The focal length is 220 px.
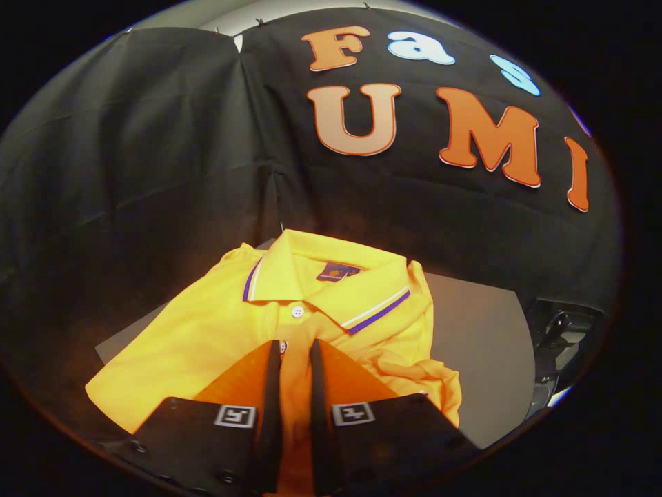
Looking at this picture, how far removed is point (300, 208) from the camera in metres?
0.870

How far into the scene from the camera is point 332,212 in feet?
2.820

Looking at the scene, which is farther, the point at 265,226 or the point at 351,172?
the point at 265,226

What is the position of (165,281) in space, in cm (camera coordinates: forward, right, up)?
(54.8, -51.1, -11.8)

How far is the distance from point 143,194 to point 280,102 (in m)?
0.637

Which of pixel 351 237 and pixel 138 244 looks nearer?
pixel 138 244

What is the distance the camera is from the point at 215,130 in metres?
0.538

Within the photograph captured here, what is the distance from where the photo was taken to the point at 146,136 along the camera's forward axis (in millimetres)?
349

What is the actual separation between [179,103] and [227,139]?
9.40 inches

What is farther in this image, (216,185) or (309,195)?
(309,195)

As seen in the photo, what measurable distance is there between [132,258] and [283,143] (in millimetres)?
707

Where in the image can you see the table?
[483,346]

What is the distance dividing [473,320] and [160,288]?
77.9 cm

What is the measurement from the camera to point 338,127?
66.1 cm

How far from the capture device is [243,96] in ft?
1.855

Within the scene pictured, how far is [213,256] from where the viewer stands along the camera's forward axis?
2.294ft

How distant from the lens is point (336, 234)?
0.904 m

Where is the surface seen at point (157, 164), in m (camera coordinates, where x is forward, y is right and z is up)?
(0.420, -0.454, 0.270)

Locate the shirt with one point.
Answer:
(234,324)
